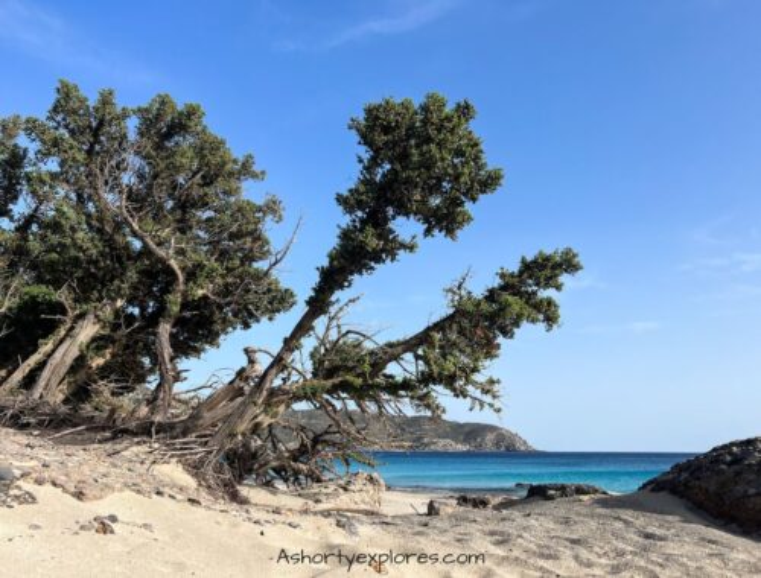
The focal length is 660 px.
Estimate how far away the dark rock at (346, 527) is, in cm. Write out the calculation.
Endpoints: (335, 518), (358, 534)
Physical size ≈ 34.6 cm
Size in the image = √((358 − 335)² + (534 − 518)²) = 28 px
Distance = focal length × physical size / size in the image = 660 × 34.6 / 28 = 815.6 cm
